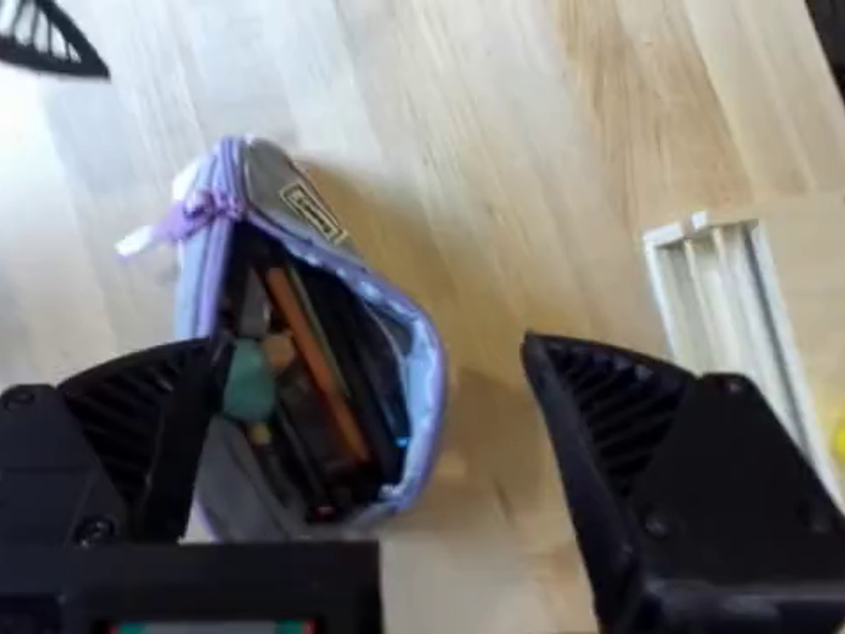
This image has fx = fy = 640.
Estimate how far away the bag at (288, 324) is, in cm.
33.2
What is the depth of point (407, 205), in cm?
39.8
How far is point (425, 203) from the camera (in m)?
0.400
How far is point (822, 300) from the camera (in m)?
0.359
